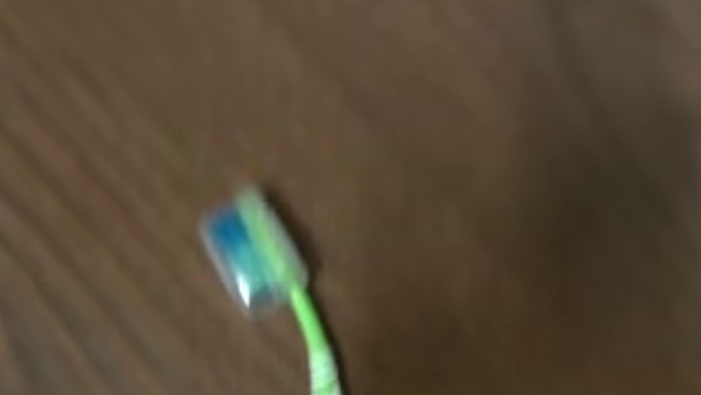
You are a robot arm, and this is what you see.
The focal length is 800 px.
The distance separating the surface at (x=191, y=285) and the surface at (x=443, y=11) is roughly 14.5 centimetres.
In camera coordinates, the surface at (x=420, y=354) has a depth of 28.0 centimetres.
Relative to the camera, the surface at (x=90, y=378) sits at a depth of 26.1 centimetres.
The surface at (x=430, y=297) has a depth from the camera of 28.7 centimetres.
